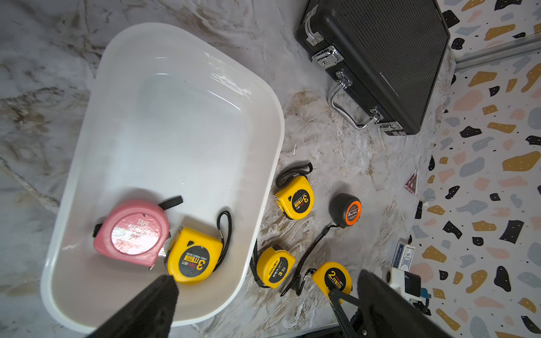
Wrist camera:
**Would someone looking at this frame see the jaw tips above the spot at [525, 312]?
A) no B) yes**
B)

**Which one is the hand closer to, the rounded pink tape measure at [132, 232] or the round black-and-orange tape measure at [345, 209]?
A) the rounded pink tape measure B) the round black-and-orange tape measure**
A)

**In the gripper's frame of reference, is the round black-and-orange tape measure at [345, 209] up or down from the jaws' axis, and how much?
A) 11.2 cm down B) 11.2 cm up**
A)

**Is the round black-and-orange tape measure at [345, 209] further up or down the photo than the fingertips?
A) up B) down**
A)

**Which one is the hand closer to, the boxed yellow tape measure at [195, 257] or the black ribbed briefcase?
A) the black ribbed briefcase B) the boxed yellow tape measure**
B)

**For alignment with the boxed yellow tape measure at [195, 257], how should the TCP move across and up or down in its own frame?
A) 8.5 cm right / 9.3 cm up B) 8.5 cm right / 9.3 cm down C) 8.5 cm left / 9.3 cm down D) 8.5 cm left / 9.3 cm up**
C)

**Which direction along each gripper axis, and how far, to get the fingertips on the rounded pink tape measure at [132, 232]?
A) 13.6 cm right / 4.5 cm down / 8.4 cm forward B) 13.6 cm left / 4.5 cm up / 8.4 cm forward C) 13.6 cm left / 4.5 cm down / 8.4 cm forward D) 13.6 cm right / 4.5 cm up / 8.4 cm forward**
C)

